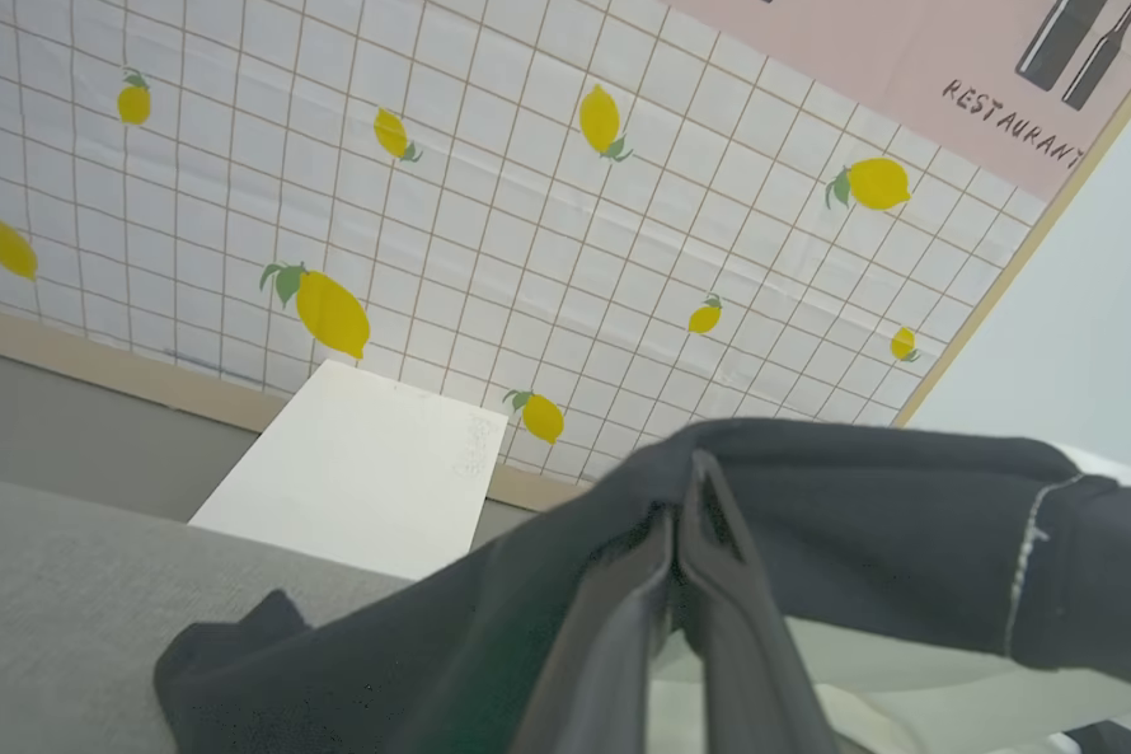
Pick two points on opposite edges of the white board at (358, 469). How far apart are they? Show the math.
Real size: about 22.6 cm
Opposite edges: (257, 438), (481, 508)
Size in pixels = sqrt((481 - 257)^2 + (508 - 438)^2) = 235 px
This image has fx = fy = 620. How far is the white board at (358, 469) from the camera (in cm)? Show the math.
Distance from the camera = focal length * real size / size in pixels = 620 * 22.6 / 235 = 59.6 cm
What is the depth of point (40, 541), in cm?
23.1
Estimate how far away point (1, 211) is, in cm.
60.9
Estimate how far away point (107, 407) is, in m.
0.718
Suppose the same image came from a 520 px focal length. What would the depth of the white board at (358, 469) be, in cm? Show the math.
Distance from the camera = focal length * real size / size in pixels = 520 * 22.6 / 235 = 50.0 cm
